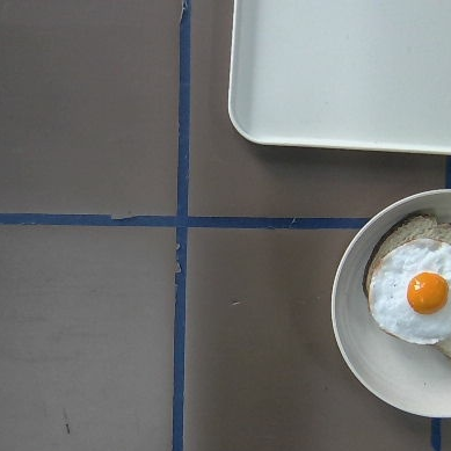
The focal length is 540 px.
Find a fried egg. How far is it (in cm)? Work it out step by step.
Location: (422, 286)
Opposite edges: (422, 239), (422, 343)
Size in the image = 343 - 239 = 104 px
Physical size ~ 9.0 cm
Depth = focal length * physical size / size in the image = 540 * 9.0 / 104 = 46.7 cm
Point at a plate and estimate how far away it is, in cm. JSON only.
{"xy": [412, 377], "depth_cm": 49.0}
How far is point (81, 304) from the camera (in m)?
0.494
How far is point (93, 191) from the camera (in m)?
0.487
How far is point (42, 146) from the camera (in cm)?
48.4
